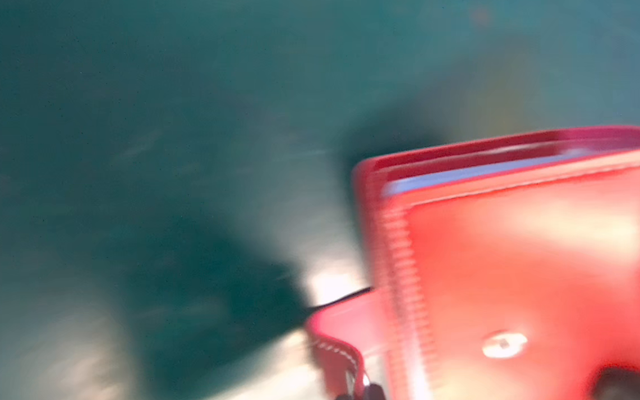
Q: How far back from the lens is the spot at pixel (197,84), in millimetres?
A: ~99 millimetres.
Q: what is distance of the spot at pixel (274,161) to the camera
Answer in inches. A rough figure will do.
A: ~4 inches.
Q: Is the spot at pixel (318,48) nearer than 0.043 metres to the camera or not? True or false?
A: False.
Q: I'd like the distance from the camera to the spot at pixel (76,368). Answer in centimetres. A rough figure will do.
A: ~11 centimetres.
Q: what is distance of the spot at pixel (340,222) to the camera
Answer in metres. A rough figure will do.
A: ~0.12 metres.
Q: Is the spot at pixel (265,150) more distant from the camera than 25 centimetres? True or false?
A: False.
